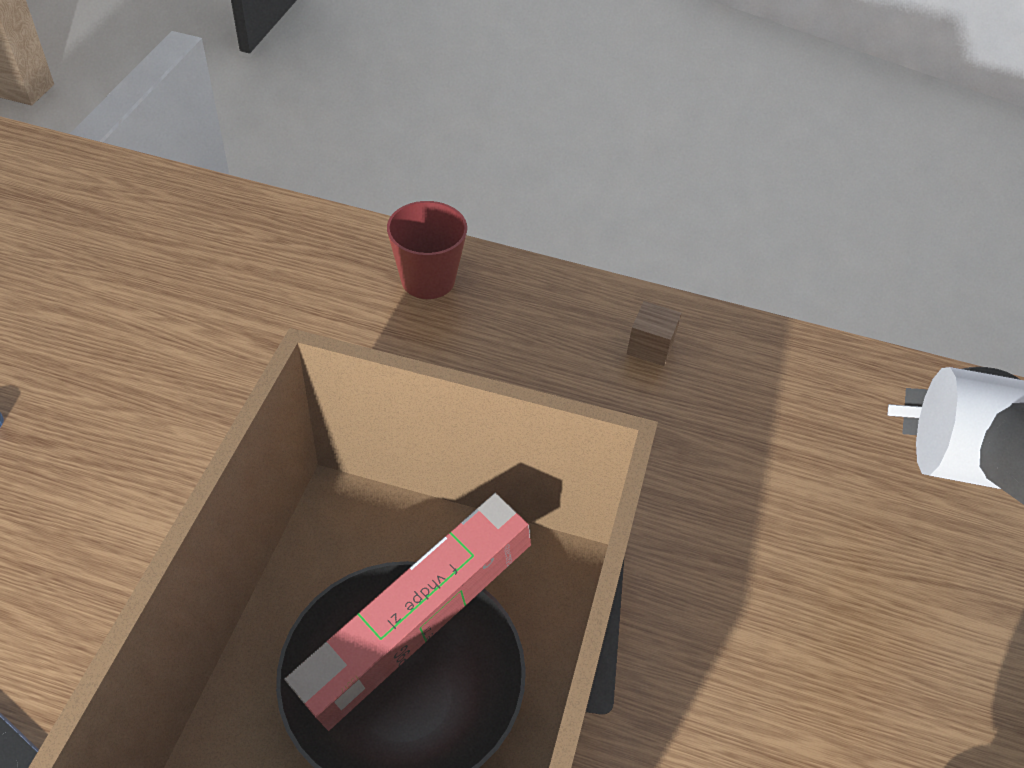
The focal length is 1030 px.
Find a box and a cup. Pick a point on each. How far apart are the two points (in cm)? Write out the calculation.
Box: pixel (409, 611), depth ≈ 75.5 cm
Cup: pixel (427, 236), depth ≈ 109.4 cm
Gap in the image plane ≈ 32.5 cm
Depth gap = 109.4 - 75.5 = 33.9 cm
Total distance = √(gap in the image plane² + depth gap²) = √(32.5² + 33.9²) = 47.0 cm
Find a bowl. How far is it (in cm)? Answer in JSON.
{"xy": [418, 699], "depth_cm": 79.7}
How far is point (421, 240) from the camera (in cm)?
109.6
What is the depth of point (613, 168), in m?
2.48
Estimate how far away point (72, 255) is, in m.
1.10
